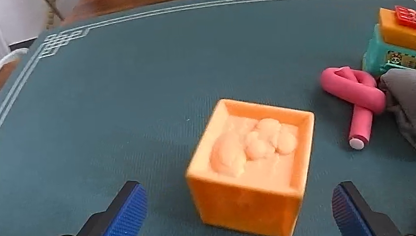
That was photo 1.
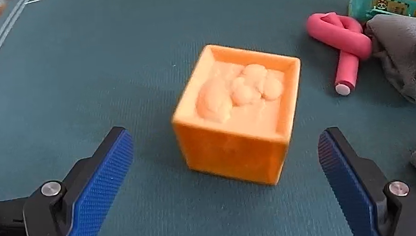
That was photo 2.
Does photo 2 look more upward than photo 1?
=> no
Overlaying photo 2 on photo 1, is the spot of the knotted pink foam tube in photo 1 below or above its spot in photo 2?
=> below
